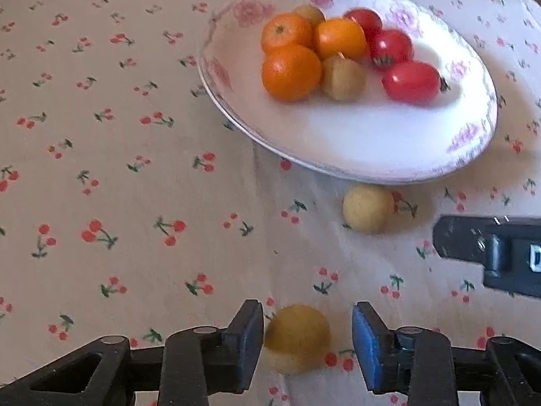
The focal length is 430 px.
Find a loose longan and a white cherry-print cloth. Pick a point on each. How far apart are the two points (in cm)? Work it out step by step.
Loose longan: pixel (367, 208), depth: about 20.6 cm
White cherry-print cloth: pixel (56, 171), depth: about 20.1 cm
Gap across the image: about 16.7 cm
Depth gap = 20.6 - 20.1 = 0.5 cm
Distance = sqrt(gap across the image^2 + depth gap^2) = sqrt(16.7^2 + 0.5^2) = 16.7 cm
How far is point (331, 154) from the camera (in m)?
0.233
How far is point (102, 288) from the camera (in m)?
0.180
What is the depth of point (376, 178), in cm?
19.8
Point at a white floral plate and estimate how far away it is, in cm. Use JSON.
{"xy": [369, 135], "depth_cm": 24.6}
